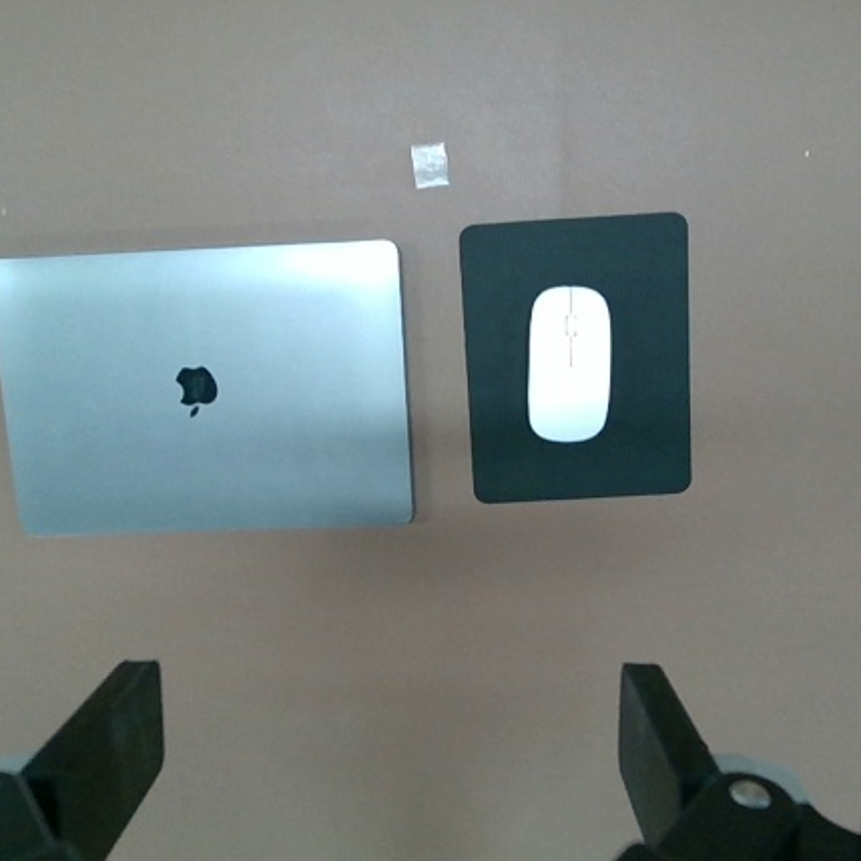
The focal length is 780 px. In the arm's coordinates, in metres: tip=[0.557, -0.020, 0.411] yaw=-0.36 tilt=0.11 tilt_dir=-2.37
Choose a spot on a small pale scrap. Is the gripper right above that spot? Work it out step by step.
Small pale scrap: at (428, 157)
Going straight down, the gripper lands at: (453, 368)
Offset right in the image ≈ -0.015 m
Offset up in the image ≈ 0.151 m
Image right, in the arm's axes = (cos(yaw), sin(yaw)) = (cos(-0.36), sin(-0.36)) = (0.936, -0.352)
Image up, in the arm's axes = (-sin(yaw), cos(yaw)) = (0.352, 0.936)
Move = offset right × image right + offset up × image up = -0.015 × (0.936, -0.352) + 0.151 × (0.352, 0.936) = (0.039, 0.147) m
Target = tip + move = (0.557, -0.020) + (0.039, 0.147) = (0.596, 0.127) m
Length of the move = √(0.039² + 0.147²) = 0.152 m
Lined up (within 0.02 m)? 0.152 ≥ 0.02, so no
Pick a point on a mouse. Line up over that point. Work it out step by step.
Mouse: at (570, 314)
Going straight down, the gripper lands at: (453, 368)
Offset right in the image ≈ 0.086 m
Offset up in the image ≈ 0.039 m
Image right, in the arm's axes = (cos(yaw), sin(yaw)) = (cos(-0.36), sin(-0.36)) = (0.936, -0.352)
Image up, in the arm's axes = (-sin(yaw), cos(yaw)) = (0.352, 0.936)
Move = offset right × image right + offset up × image up = 0.086 × (0.936, -0.352) + 0.039 × (0.352, 0.936) = (0.094, 0.006) m
Target = tip + move = (0.557, -0.020) + (0.094, 0.006) = (0.651, -0.014) m
Length of the move = √(0.094² + 0.006²) = 0.094 m
Lined up before the move (within 0.02 m)? 0.094 ≥ 0.02, so no
